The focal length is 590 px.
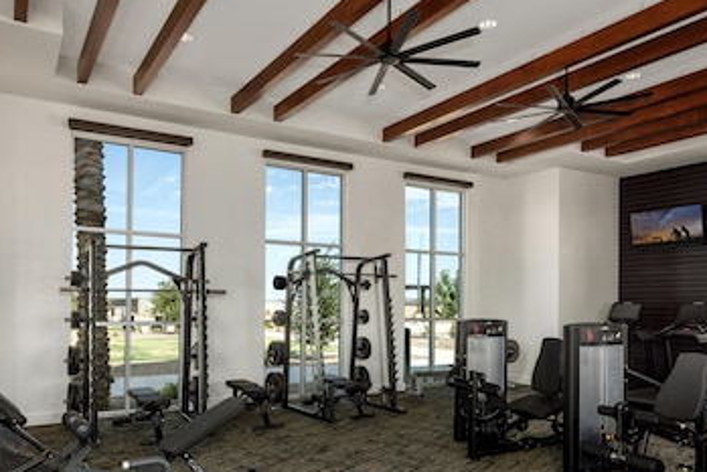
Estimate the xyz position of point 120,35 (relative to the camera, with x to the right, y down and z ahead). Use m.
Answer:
(-2.16, -1.81, 5.70)

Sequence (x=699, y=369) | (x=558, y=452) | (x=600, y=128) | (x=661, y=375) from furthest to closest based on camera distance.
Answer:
(x=661, y=375) > (x=600, y=128) > (x=558, y=452) > (x=699, y=369)

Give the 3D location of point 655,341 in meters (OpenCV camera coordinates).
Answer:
(4.67, 1.67, 9.22)

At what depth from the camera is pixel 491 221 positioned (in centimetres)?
1001

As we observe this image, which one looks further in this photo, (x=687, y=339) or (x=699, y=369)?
(x=687, y=339)

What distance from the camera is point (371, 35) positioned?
5.59 meters

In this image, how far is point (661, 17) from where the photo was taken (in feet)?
16.4

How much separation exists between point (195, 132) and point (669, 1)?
16.4 ft

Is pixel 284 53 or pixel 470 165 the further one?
pixel 470 165

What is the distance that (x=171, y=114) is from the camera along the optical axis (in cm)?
691

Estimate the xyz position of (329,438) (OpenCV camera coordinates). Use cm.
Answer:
(-24, 195, 547)

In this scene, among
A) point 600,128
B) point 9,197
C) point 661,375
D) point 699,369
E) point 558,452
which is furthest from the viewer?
point 661,375

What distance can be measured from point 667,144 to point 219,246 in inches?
249

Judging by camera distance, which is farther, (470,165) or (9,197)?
(470,165)

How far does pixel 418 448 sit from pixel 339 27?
3.50 m

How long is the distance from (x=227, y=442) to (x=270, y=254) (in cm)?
304

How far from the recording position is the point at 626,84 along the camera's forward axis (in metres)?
6.92

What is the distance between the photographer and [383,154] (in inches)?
344

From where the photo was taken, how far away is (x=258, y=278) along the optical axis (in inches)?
295

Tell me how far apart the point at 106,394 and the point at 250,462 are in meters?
2.70

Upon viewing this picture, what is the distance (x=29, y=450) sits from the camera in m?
4.87

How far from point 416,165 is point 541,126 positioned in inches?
84.6

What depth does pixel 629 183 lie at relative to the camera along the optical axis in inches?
402
